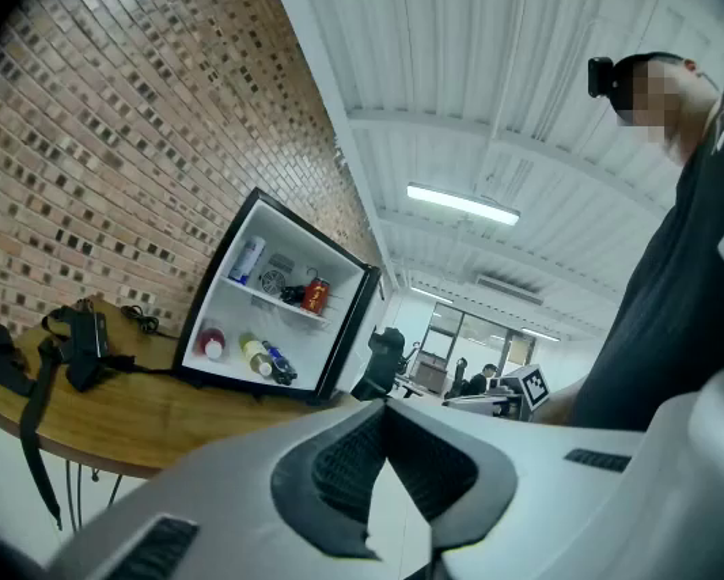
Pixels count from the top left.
the spot at (x=458, y=234) distance from lens: 3.00 m.
camera depth of the spot at (x=250, y=154): 1.15 m.
sensor-to-spot at (x=253, y=177) distance: 1.26 m.
closer: the spot at (x=408, y=262) or the spot at (x=525, y=160): The spot at (x=525, y=160).
depth reading for the spot at (x=256, y=125): 1.08 m.
